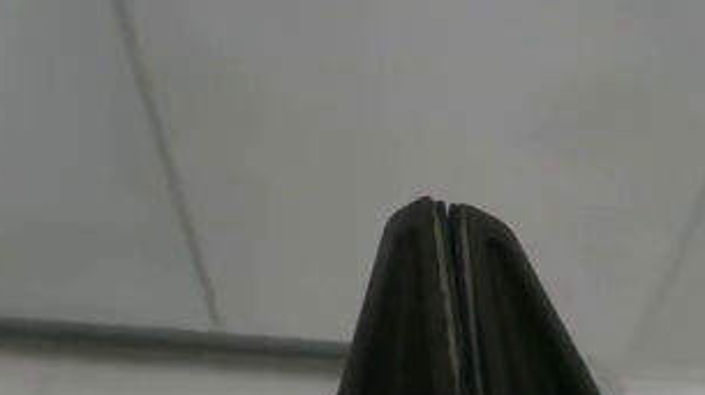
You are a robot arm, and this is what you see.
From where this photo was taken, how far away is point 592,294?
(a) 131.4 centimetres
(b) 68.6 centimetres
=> b
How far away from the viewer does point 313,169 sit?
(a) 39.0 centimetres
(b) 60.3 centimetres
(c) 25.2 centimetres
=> b
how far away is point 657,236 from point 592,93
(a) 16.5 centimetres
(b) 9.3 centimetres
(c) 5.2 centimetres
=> a
